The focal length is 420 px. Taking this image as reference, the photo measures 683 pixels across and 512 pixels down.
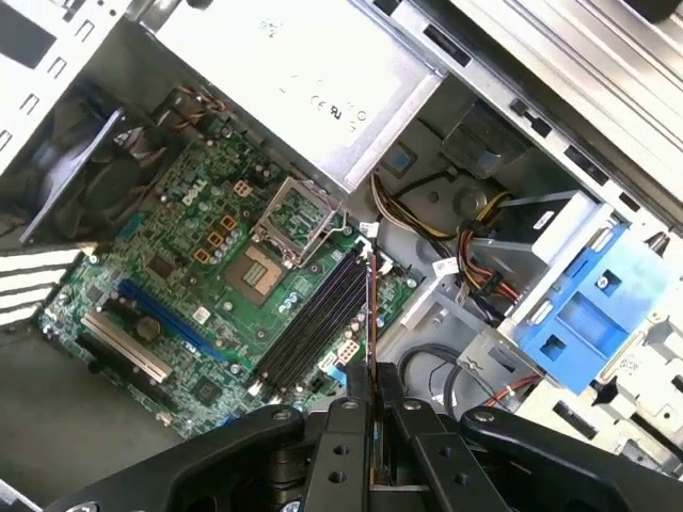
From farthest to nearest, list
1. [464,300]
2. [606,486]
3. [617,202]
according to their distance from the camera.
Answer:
[464,300]
[617,202]
[606,486]

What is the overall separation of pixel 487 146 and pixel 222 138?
229 mm

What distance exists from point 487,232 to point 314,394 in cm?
20.5

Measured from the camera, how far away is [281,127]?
0.714 ft

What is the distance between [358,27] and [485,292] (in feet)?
0.735

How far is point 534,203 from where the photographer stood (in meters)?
0.265

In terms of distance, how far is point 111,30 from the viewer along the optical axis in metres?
0.199

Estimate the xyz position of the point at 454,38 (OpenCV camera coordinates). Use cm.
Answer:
(5.5, -10.9, 20.5)

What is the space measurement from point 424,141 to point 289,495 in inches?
12.67

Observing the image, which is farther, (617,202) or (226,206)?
(226,206)

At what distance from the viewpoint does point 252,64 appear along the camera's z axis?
215 mm

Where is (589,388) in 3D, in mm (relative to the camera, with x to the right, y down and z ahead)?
(135, 70, 229)

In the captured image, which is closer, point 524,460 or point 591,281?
point 524,460

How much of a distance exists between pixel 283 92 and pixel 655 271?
212 millimetres

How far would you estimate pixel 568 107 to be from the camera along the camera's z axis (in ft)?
0.665

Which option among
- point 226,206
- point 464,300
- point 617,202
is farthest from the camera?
point 226,206

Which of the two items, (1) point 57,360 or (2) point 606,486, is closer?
(2) point 606,486

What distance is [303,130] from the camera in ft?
0.715

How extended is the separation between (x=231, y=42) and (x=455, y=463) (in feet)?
0.706

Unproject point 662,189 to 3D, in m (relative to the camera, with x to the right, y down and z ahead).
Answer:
(0.159, -0.036, 0.208)

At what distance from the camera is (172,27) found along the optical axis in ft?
0.698

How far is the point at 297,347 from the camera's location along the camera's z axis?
368 mm

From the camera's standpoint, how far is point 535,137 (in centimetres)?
21.0
